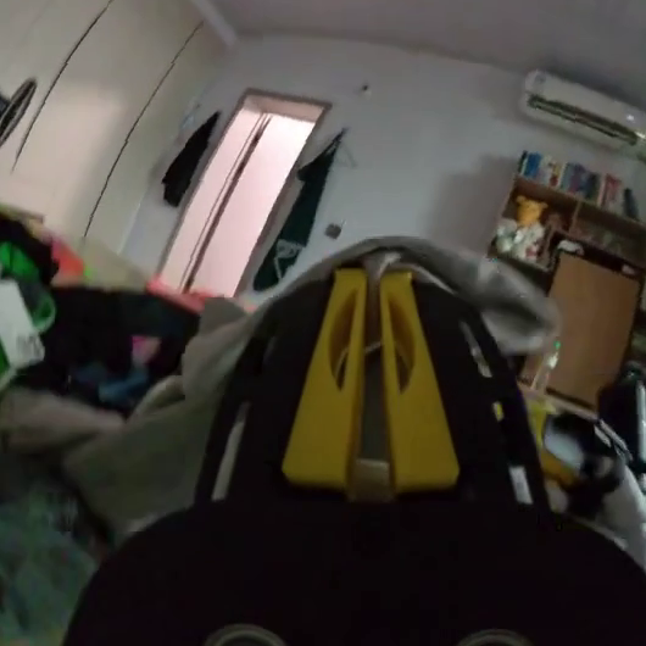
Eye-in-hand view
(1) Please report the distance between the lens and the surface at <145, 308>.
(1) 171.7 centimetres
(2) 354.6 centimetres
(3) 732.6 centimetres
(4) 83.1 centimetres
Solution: 4
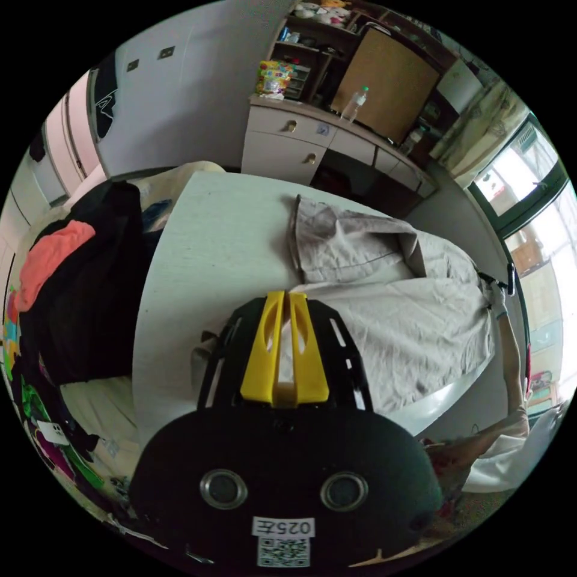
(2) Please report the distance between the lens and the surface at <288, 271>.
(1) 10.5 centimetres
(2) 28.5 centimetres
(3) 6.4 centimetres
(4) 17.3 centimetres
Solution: 4
